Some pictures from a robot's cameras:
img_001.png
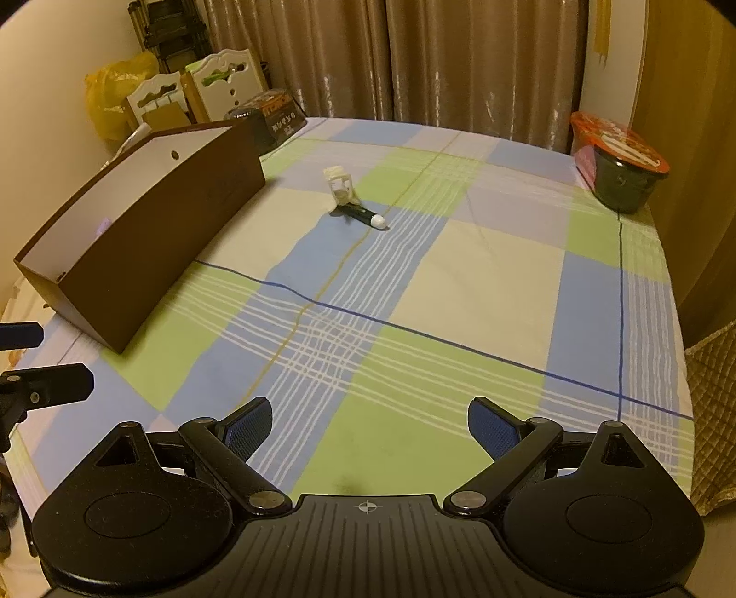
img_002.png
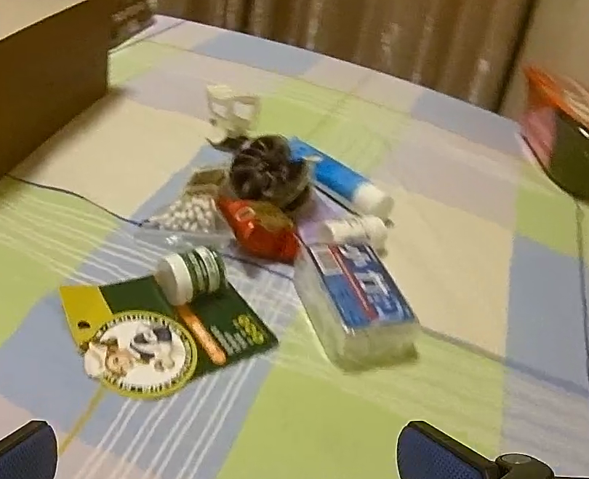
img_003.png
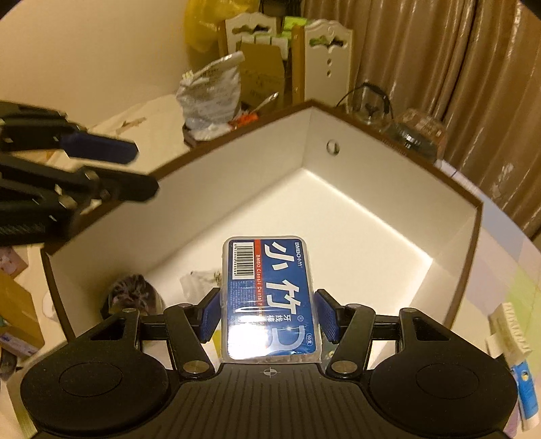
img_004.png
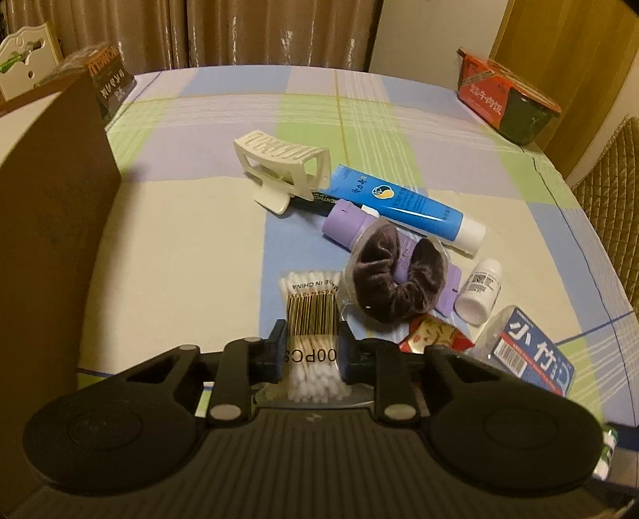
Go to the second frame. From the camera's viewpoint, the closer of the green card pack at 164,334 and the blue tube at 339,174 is the green card pack.
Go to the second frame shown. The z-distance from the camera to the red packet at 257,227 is 36 cm.
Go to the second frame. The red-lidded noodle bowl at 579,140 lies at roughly 53 cm from the camera.
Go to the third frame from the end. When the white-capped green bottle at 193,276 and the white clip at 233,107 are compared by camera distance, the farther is the white clip.
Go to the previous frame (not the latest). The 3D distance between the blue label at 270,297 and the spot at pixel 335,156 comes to 26 cm.
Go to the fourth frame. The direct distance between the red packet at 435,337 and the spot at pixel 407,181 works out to 17 cm.
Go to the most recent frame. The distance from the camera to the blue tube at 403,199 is 23 cm.
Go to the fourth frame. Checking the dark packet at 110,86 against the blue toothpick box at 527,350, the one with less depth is the blue toothpick box.
